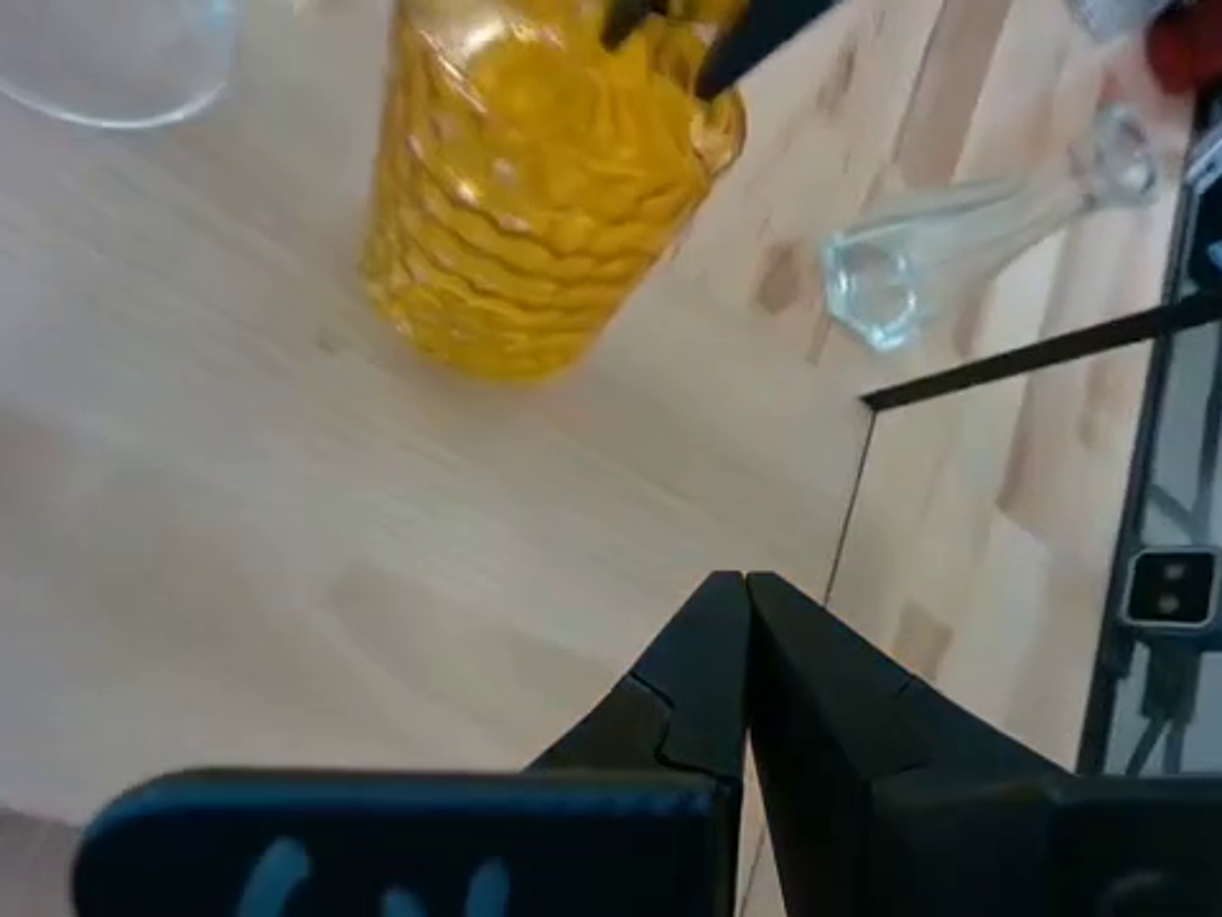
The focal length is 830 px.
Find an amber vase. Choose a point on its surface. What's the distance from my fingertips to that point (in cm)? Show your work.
Where the fingertips would meet: pixel (753, 610), depth ≈ 11.0 cm
Amber vase: pixel (535, 207), depth ≈ 15.3 cm
Ahead = object depth − fingertip depth = 15.3 − 11.0 = 4.3 cm
Right of the fingertips ≈ -3.6 cm
Down from the fingertips ≈ -6.7 cm
Distance = √(ahead² + right² + down²) = √(4.3² + (-3.6)² + (-6.7)²) = 8.7 cm
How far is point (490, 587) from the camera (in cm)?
21.8
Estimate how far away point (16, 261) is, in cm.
17.6
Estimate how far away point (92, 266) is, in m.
0.184
